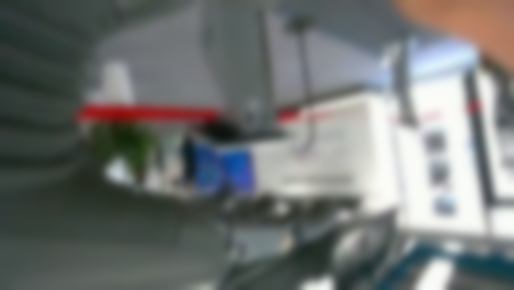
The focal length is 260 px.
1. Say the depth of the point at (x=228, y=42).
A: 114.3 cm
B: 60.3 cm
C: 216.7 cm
A
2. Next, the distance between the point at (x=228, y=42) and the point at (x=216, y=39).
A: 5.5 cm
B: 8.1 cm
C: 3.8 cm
A
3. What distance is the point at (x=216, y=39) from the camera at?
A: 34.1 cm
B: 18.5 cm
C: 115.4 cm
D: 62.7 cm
C
